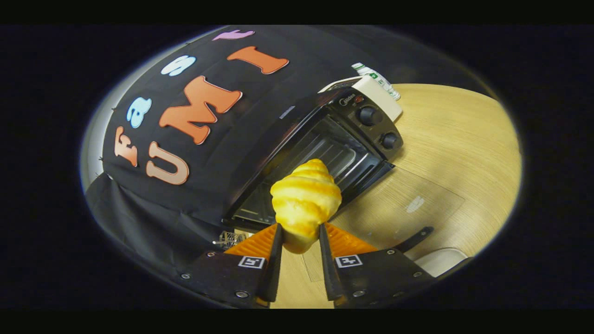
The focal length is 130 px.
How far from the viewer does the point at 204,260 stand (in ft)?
0.216

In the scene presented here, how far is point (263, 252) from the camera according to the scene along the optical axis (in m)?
0.094

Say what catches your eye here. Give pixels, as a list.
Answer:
- black toaster oven (352,116)
- golden croissant (306,195)
- white box (378,95)
- wooden table (459,134)
- bottle (377,76)
